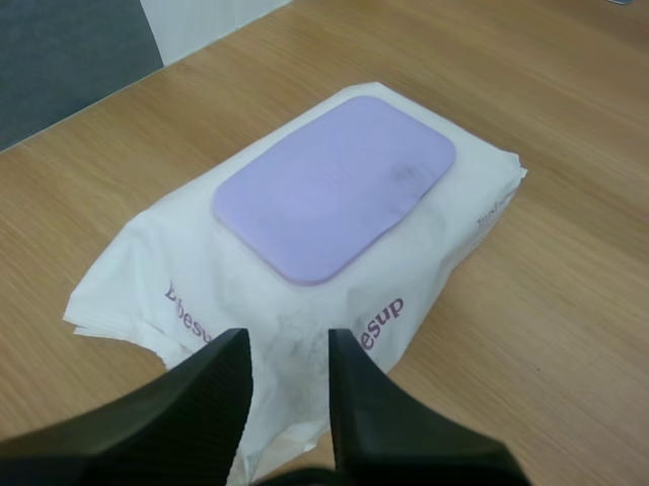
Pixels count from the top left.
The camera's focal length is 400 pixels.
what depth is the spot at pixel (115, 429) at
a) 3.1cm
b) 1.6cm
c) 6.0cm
c
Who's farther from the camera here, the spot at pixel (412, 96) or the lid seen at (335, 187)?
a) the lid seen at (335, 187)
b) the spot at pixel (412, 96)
b
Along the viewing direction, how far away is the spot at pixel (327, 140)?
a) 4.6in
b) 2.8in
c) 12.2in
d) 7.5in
d
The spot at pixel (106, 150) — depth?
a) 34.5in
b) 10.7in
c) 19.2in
b
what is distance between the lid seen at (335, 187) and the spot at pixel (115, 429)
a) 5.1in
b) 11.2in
a
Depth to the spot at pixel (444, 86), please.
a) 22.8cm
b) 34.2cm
b
